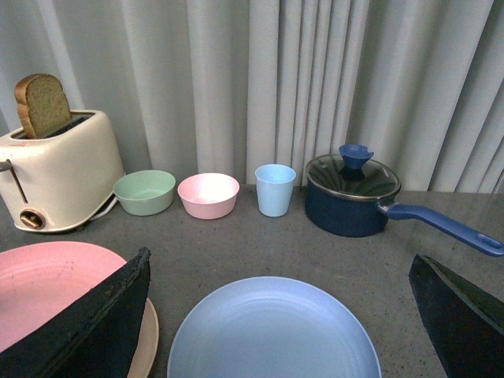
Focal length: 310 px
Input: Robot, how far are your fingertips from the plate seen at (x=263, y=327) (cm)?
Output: 32.1
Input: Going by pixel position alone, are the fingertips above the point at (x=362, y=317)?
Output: yes
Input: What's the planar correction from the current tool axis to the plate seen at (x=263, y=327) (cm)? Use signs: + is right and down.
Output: [0.5, 26.9]
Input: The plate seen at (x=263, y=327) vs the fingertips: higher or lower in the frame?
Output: lower
